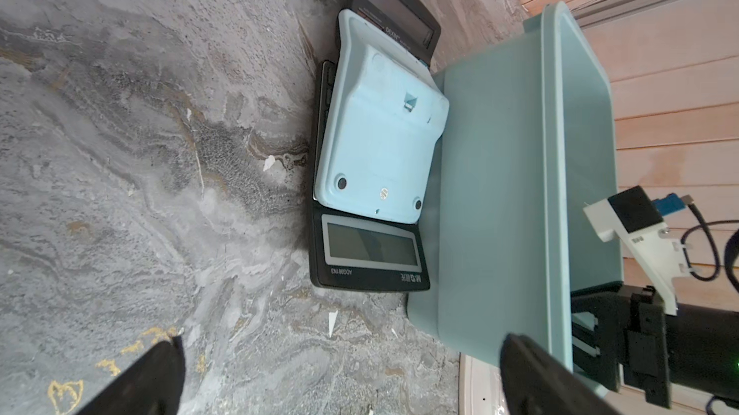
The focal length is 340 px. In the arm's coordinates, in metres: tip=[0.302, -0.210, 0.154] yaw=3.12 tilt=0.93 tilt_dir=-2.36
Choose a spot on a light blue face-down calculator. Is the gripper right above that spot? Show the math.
Light blue face-down calculator: at (379, 134)
Spot straight below the gripper: (180, 280)
Error right in the picture ≈ 0.117 m
Error up in the picture ≈ 0.090 m
Picture right, in the arm's axes = (cos(yaw), sin(yaw)) = (cos(3.12), sin(3.12)) = (-1.000, 0.022)
Picture up, in the arm's axes = (-sin(yaw), cos(yaw)) = (-0.022, -1.000)
Move = error right * picture right + error up * picture up = 0.117 * (-1.000, 0.022) + 0.090 * (-0.022, -1.000) = (-0.119, -0.087) m
Goal = tip + move = (0.302, -0.210) + (-0.119, -0.087) = (0.183, -0.297) m
Length of the move = sqrt((-0.119)^2 + (-0.087)^2) = 0.147 m
Lined up (within 0.02 m)? 0.147 >= 0.02, so no
